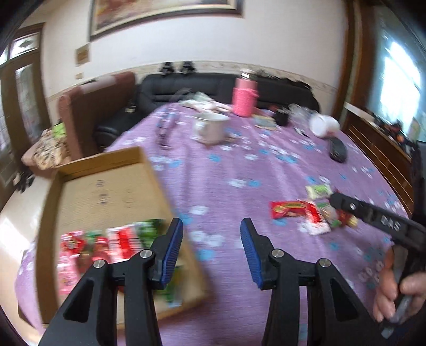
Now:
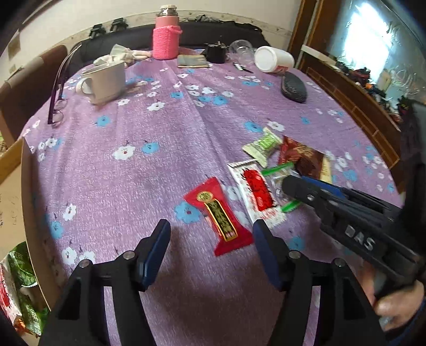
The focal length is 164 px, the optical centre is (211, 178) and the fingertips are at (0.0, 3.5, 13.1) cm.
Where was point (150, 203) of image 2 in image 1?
[259, 213]
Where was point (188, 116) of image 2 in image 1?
[274, 168]
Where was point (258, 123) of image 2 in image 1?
[314, 177]
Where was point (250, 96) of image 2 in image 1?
[309, 158]
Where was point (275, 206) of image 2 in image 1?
[324, 223]
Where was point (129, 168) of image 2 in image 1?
[243, 192]
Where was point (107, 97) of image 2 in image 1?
[215, 141]
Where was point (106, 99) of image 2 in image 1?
[213, 142]
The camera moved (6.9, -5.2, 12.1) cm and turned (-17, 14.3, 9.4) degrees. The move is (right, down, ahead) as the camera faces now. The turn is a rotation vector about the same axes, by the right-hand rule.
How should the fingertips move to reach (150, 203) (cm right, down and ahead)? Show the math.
In image 1: (259, 213)
Lens distortion: too large to triangulate
Estimated depth ~ 14.2 cm
Right of the camera ~ -5.6 cm
Down from the camera ~ 2.2 cm
From the fingertips = (right, down, depth) - fingertips = (-5.6, 2.2, 14.2) - (0.0, 3.5, 13.1) = (-5.6, -1.3, 1.1) cm
Between the fingers? no
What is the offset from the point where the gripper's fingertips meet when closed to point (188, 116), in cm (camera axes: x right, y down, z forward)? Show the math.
In image 1: (274, 168)
Lens distortion: too large to triangulate
Estimated depth ~ 21.3 cm
Right of the camera ~ -3.2 cm
Down from the camera ~ -8.7 cm
From the fingertips = (right, down, depth) - fingertips = (-3.2, -8.7, 21.3) - (0.0, 3.5, 13.1) = (-3.2, -12.2, 8.2) cm
Between the fingers? no
